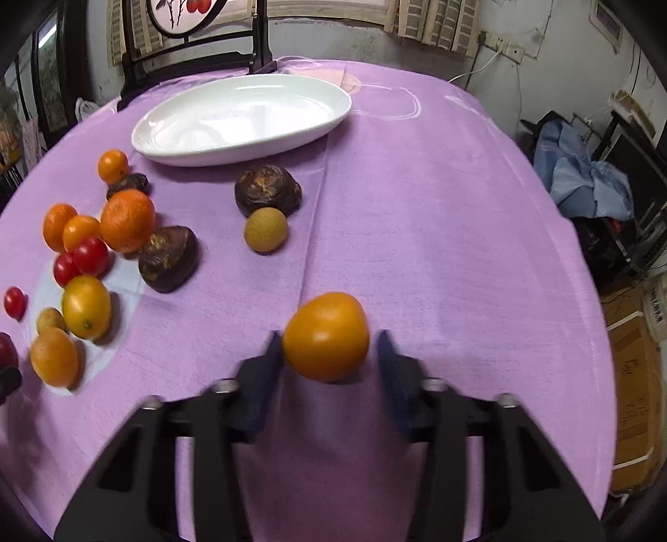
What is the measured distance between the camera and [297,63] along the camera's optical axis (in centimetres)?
41.7

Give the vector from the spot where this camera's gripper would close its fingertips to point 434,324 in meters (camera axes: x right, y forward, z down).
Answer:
(0.056, 0.002, -0.008)

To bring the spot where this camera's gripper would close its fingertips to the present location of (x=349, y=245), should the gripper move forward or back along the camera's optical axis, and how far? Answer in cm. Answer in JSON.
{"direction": "forward", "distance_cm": 2.9}

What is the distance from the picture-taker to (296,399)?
0.108 m

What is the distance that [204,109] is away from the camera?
0.269m

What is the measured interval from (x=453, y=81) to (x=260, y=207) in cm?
107.5

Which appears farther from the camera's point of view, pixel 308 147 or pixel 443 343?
pixel 308 147

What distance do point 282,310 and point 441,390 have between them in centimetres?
8.8

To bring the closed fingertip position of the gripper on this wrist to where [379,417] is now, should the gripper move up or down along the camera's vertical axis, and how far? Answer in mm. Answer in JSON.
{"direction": "down", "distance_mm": 31}

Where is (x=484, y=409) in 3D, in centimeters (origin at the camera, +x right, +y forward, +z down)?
(5.2, 6.6, 4.6)

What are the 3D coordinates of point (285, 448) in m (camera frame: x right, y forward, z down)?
(-0.020, 0.094, 0.079)

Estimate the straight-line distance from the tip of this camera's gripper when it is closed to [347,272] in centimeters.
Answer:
4.1

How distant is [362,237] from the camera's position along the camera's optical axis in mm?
162

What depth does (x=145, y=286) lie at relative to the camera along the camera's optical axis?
0.134m

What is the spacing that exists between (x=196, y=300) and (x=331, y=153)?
0.169 m

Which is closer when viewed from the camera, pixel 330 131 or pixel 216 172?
pixel 216 172

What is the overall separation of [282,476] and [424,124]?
35.5cm

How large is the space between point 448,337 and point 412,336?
21 millimetres

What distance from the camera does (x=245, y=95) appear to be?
28.9 centimetres

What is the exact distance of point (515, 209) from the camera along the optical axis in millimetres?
198

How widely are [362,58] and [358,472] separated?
46.12 inches

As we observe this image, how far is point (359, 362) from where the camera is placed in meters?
0.103

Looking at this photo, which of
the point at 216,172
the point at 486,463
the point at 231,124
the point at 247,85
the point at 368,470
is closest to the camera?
the point at 486,463

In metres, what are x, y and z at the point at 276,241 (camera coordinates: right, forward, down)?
(-0.032, 0.148, -0.018)

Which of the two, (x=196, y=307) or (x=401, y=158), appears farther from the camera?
(x=401, y=158)

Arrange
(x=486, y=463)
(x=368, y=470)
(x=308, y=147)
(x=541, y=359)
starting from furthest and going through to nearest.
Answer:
(x=308, y=147)
(x=541, y=359)
(x=368, y=470)
(x=486, y=463)

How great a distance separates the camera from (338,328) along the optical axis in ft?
0.326
